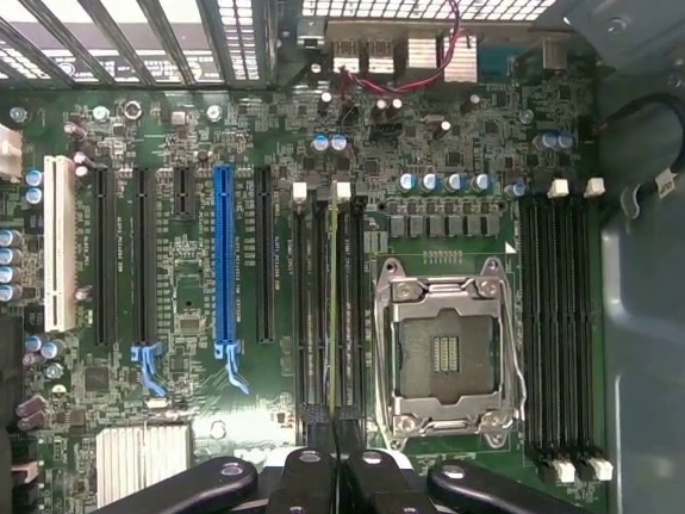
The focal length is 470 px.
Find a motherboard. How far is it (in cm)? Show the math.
Position in the image: (243, 270)
Edges: (5, 303), (595, 286)
Size in the image = √((595 − 5)² + (303 − 286)²) = 590 px
True size ≈ 31.9 cm
Distance from the camera = focal length × true size ÷ size in the image = 470 × 31.9 ÷ 590 = 25.4 cm
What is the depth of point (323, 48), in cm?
23.4
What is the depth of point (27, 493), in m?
0.233
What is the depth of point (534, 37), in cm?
23.8
